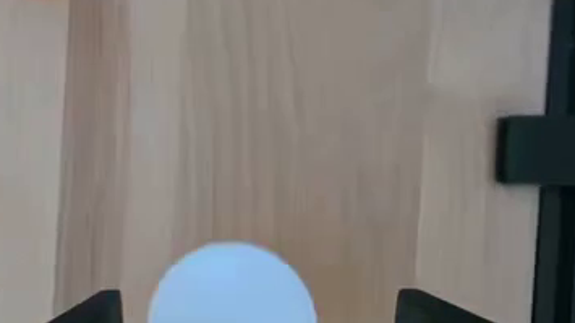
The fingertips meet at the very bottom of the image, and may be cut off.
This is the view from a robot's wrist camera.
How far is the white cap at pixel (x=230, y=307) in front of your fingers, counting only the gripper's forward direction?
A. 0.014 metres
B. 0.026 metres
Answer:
B
